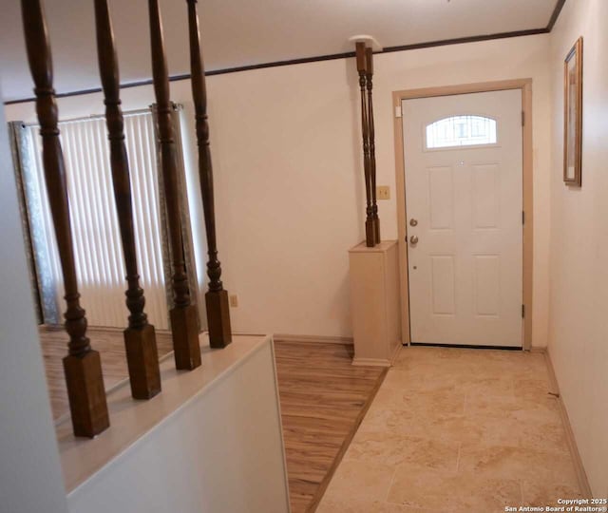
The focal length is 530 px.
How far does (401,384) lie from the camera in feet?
11.9

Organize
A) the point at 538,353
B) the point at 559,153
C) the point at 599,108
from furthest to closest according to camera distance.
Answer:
1. the point at 538,353
2. the point at 559,153
3. the point at 599,108

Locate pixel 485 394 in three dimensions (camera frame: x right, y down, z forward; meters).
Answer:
(1.17, 0.89, 3.39)

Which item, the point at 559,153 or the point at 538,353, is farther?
the point at 538,353

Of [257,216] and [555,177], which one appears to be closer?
[555,177]

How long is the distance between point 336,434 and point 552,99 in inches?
107

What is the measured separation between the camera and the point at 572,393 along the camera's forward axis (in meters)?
2.75

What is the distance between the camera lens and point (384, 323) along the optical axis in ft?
12.9

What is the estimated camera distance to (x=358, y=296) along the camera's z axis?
397 centimetres

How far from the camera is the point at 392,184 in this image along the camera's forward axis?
4273 mm

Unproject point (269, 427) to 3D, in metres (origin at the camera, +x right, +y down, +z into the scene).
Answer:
(-0.13, 0.62, 1.92)

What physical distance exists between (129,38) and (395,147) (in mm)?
2090

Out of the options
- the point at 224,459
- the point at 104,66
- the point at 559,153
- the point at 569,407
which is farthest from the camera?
the point at 559,153

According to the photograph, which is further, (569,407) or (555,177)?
(555,177)

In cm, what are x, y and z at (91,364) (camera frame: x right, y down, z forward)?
(-48, 24, 120)

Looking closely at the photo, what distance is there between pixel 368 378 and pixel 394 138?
188 centimetres

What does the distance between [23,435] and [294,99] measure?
13.0 ft

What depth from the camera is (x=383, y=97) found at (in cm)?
418

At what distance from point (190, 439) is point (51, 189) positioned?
2.42 ft

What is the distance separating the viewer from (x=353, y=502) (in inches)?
94.0

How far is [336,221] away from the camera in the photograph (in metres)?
4.48

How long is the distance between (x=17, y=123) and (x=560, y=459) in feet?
17.9

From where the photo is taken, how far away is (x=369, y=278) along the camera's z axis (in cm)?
391
